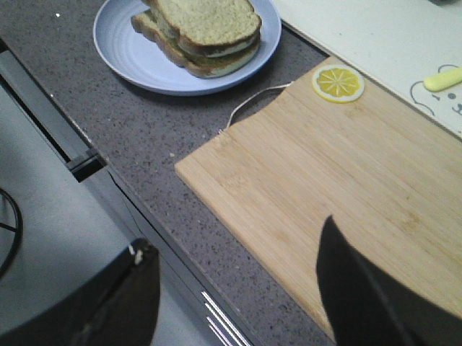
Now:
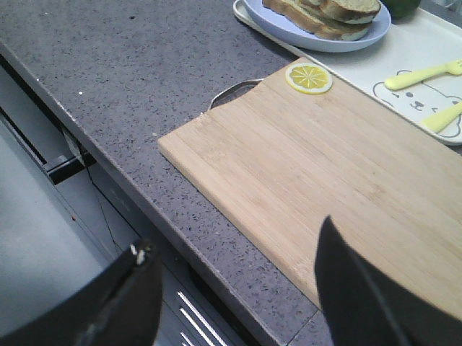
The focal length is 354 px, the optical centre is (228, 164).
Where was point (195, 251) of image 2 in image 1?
[216, 288]
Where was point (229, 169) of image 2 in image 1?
[249, 196]
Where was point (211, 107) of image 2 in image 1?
[231, 124]
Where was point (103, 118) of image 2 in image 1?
[119, 138]
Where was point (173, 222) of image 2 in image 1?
[192, 255]
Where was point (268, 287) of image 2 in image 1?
[290, 328]
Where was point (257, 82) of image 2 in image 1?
[280, 89]
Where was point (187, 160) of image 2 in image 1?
[205, 187]
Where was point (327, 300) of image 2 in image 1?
on the gripper
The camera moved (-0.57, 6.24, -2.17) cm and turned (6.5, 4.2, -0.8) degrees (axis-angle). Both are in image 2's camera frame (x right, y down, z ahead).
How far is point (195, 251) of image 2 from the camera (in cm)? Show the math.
Match in image 1: (216, 288)
Lens distortion: small
Corrected for the turn = (216, 288) rotated by (-6.5, -4.2, 0.8) degrees = (187, 336)
Disparity in y = 336 - 251 = 85 px
Pixels from centre = 336 - 164 = 172 px
Depth = (focal length · move down - pixels from centre · move ahead) / disparity = (354 · 6.24 - 172 · (-2.17)) / 85 = (2208.96 - (-373.24)) / 85 = 2582.2 / 85 = 30.4 cm
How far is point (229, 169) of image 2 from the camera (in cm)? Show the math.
Match in image 1: (249, 196)
Lens distortion: small
Corrected for the turn = (249, 196) rotated by (-6.5, -4.2, 0.8) degrees = (222, 237)
Disparity in y = 237 - 169 = 68 px
Pixels from centre = 237 - 164 = 73 px
Depth = (focal length · move down - pixels from centre · move ahead) / disparity = (354 · 6.24 - 73 · (-2.17)) / 68 = (2208.96 - (-158.41)) / 68 = 2367.37 / 68 = 34.8 cm
